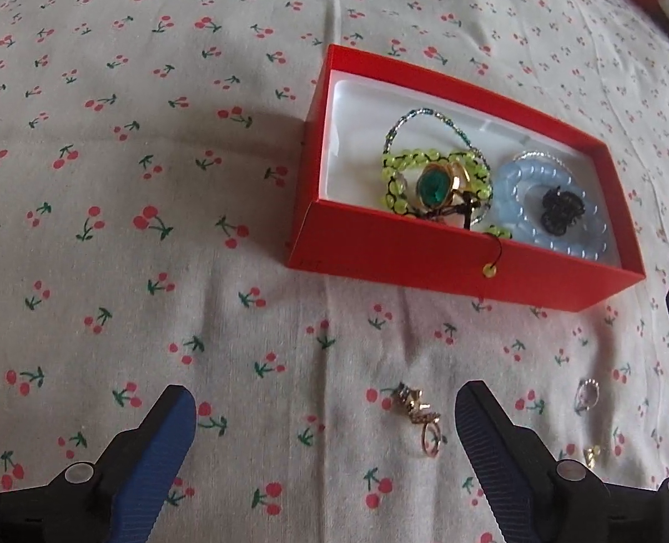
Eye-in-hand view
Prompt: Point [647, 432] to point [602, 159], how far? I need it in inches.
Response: 7.0

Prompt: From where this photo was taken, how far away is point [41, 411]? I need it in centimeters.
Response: 12.8

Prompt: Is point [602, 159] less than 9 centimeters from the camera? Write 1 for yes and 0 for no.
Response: 0

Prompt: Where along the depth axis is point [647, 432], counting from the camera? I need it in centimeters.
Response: 19.0

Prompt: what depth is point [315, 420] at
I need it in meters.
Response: 0.159

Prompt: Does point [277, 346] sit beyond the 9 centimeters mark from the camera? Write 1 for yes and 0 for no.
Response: 1

